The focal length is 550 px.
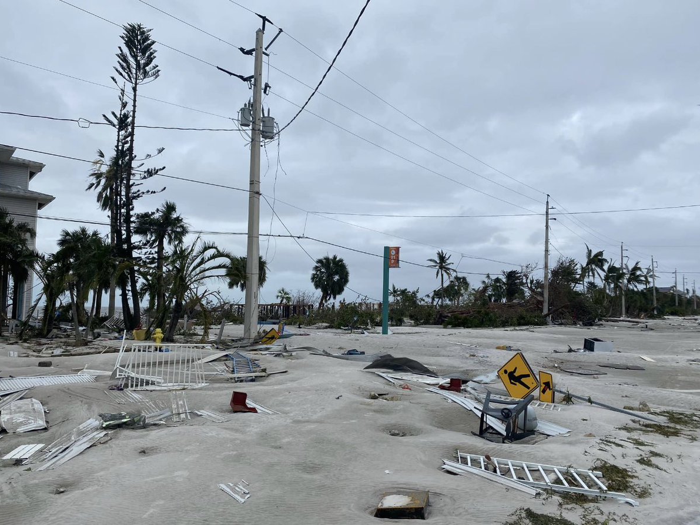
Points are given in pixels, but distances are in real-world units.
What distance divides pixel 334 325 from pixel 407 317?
9.70 meters

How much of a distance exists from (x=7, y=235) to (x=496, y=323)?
29.6 metres

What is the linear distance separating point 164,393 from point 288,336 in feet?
41.5

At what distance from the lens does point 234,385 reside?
11.3 m

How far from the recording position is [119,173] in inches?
1238

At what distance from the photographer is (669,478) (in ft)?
19.6

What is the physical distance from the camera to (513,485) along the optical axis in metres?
5.58

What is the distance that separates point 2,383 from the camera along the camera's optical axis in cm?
972

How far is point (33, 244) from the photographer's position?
30.7 meters

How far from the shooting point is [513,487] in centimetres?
554

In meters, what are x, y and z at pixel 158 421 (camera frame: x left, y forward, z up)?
(2.77, 8.04, -2.31)

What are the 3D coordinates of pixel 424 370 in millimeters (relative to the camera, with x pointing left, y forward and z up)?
(-1889, 14107, -2759)

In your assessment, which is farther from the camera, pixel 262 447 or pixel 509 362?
pixel 509 362

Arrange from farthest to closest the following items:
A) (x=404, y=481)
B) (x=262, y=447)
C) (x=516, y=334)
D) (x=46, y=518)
(x=516, y=334), (x=262, y=447), (x=404, y=481), (x=46, y=518)

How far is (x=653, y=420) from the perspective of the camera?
926 centimetres

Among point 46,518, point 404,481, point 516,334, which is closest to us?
point 46,518

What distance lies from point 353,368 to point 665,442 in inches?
303

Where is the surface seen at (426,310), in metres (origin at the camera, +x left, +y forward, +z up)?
(-5.64, 40.52, -3.49)

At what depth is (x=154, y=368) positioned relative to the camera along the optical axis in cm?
1378

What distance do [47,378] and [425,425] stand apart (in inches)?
283

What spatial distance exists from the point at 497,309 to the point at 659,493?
121 ft

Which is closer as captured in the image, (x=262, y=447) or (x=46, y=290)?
(x=262, y=447)

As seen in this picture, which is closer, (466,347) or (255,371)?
(255,371)
